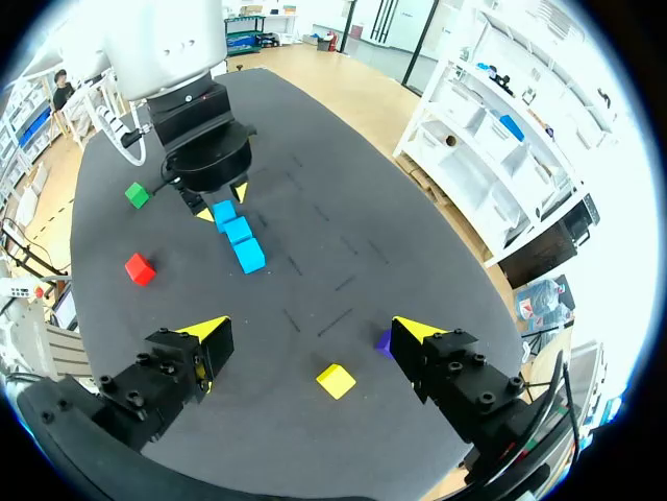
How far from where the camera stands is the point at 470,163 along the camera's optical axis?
142.0cm

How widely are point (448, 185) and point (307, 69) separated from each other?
2.379 meters

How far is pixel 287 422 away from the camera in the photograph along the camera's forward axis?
19.7 centimetres

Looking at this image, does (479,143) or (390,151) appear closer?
(479,143)

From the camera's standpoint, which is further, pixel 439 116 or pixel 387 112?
pixel 387 112

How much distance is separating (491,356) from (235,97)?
32.58 inches

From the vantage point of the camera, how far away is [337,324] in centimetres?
26.6

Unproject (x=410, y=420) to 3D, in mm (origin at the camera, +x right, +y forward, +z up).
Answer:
(124, 212, -244)

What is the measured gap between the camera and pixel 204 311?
9.55 inches

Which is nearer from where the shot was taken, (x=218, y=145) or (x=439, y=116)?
(x=218, y=145)

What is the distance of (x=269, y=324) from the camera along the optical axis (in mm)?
252

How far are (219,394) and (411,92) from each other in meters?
3.605

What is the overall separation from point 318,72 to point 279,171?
2.810 meters

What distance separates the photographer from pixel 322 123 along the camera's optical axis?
0.453 meters

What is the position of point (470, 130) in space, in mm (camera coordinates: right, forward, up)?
(937, 1001, 700)

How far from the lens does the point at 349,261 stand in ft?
1.009

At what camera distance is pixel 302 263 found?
11.62 inches

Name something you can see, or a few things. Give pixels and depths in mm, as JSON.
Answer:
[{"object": "purple cube", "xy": [384, 342], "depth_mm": 248}]
